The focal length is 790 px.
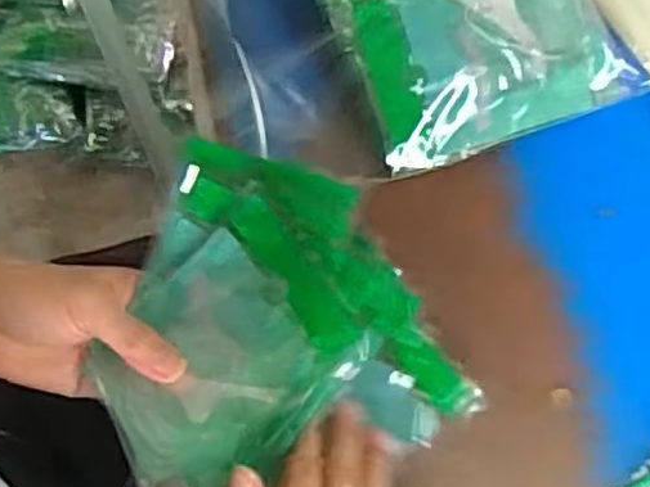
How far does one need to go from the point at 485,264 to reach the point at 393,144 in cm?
9.1

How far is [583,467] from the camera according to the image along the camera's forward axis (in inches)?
17.84

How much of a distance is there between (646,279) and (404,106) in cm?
18.5

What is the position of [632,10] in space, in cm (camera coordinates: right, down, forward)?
(18.8, -14.2, 53.6)

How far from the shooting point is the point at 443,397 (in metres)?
0.443

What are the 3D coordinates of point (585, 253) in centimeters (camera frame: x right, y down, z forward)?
(15.8, 0.9, 51.2)

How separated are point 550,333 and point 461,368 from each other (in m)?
0.069

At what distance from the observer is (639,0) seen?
533mm

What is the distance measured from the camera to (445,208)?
49.0 centimetres

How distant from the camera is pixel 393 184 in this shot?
0.485 meters

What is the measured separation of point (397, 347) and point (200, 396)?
0.117m

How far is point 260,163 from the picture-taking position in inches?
16.85

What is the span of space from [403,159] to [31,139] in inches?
35.90

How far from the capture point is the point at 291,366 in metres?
0.377

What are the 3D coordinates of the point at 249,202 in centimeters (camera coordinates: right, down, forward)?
(-4.1, -2.1, 41.7)

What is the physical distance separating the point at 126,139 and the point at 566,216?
2.894 feet

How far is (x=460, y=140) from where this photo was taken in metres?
0.491

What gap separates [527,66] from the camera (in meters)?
0.496
